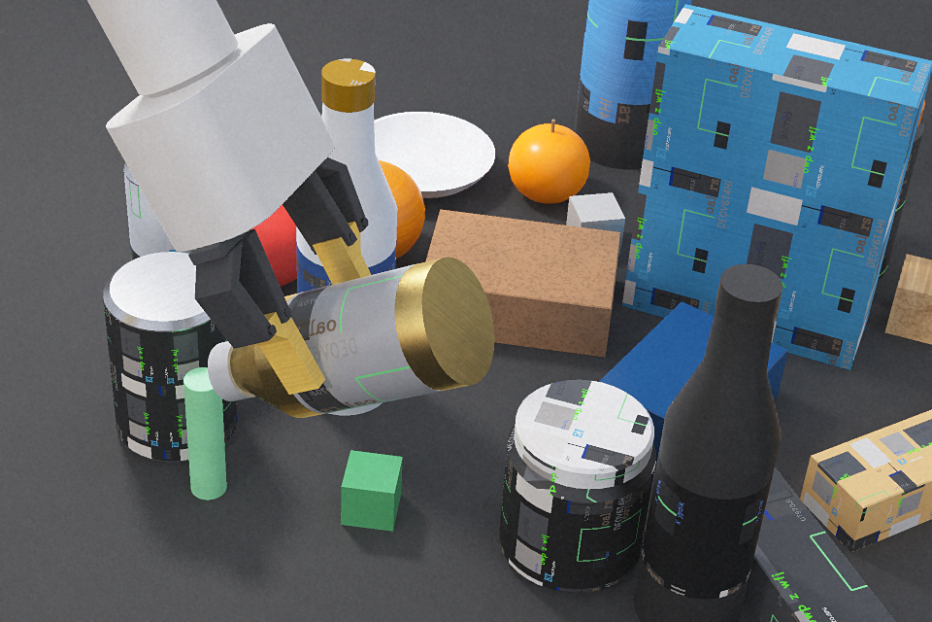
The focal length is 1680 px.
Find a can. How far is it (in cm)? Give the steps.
Location: (157, 353)
Opposite edges: (158, 253), (179, 462)
Size in pixels = sqrt((179 - 158)**2 + (462 - 253)**2) = 210 px
Real size ~ 12.6 cm
Depth = focal length * real size / size in pixels = 1680 * 12.6 / 210 = 100.8 cm
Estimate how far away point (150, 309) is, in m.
0.96
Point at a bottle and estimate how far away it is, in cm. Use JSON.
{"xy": [374, 341], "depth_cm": 76.0}
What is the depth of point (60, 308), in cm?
113.0
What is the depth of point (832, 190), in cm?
104.8
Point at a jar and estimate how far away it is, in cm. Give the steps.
Location: (577, 486)
Opposite edges: (558, 589), (593, 381)
Size in pixels = sqrt((593 - 558)**2 + (589 - 381)**2) = 211 px
Real size ~ 11.8 cm
Depth = focal length * real size / size in pixels = 1680 * 11.8 / 211 = 94.0 cm
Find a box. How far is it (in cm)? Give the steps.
Location: (773, 173)
Opposite edges: (643, 151), (893, 216)
Size in pixels = sqrt((893 - 643)**2 + (216 - 151)**2) = 258 px
Real size ~ 16.2 cm
Depth = focal length * real size / size in pixels = 1680 * 16.2 / 258 = 105.5 cm
